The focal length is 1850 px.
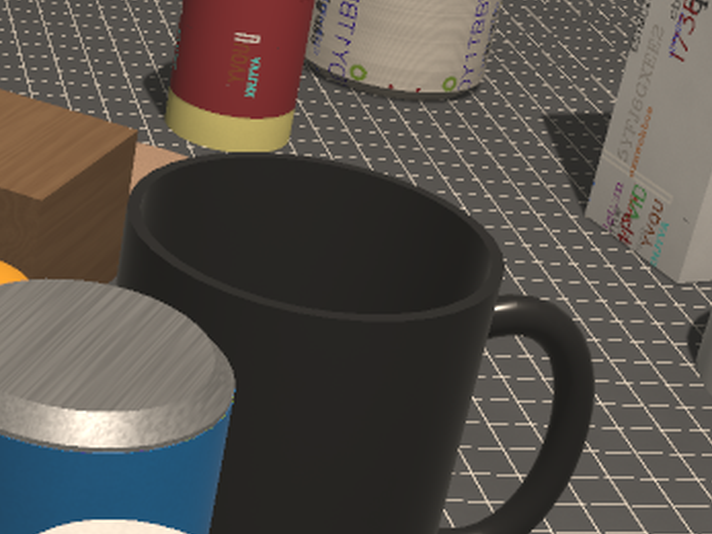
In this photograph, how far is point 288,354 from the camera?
38.2 cm

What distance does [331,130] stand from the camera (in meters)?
0.789

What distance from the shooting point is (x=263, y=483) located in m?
0.395

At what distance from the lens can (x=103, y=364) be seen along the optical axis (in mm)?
299

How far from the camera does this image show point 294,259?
0.463 m

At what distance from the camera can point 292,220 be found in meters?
0.459

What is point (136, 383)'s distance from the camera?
0.295m

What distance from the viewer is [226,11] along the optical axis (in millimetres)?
723

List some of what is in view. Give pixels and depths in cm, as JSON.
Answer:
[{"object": "block", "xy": [5, 185], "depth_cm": 54.9}, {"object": "mug", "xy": [343, 405], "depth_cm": 38.8}]
